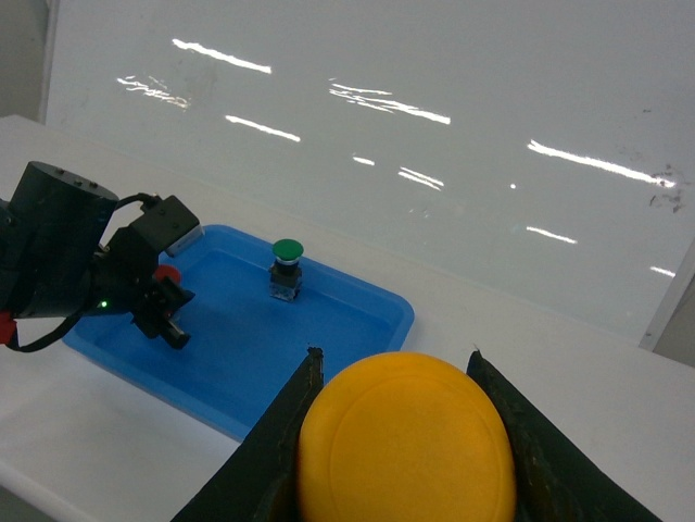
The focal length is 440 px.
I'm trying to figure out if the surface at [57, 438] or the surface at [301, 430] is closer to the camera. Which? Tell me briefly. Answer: The surface at [301, 430] is the nearer one.
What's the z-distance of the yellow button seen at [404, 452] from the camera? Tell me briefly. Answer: The yellow button seen at [404, 452] sits about 6.9 cm away.
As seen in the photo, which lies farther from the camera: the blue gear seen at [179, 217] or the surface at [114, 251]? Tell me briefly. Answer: I can't find the blue gear in this picture.
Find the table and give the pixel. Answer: [608, 413]
